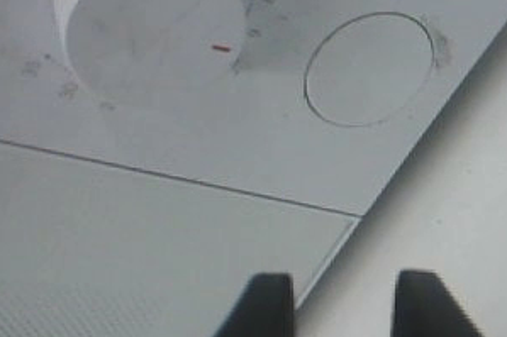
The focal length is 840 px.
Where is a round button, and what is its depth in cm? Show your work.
Location: (372, 70)
Opposite edges: (326, 120), (410, 17)
Apparent span = sqrt((410 - 326)^2 + (120 - 17)^2) = 133 px
Real span ≈ 3.6 cm
Depth = focal length * real span / apparent span = 840 * 3.6 / 133 = 22.7 cm
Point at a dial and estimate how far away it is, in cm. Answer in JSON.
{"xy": [153, 14], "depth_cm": 17.0}
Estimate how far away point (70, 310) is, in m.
0.238
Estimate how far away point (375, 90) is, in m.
0.224
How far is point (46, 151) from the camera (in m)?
0.202
